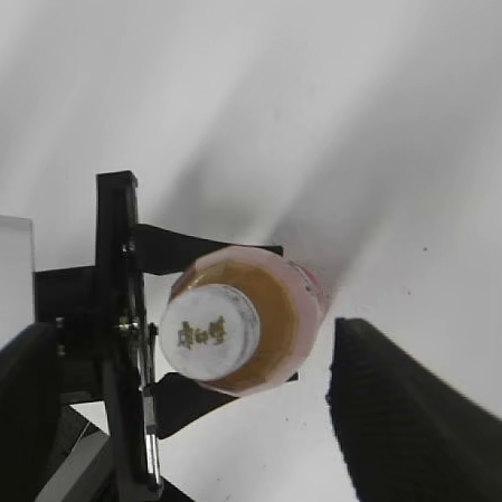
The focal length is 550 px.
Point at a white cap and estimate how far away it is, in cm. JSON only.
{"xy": [210, 330], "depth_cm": 16.5}
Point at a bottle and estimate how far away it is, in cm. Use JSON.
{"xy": [245, 313], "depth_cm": 16.7}
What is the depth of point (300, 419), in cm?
37.8
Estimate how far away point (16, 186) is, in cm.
44.3
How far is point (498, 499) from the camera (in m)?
0.061
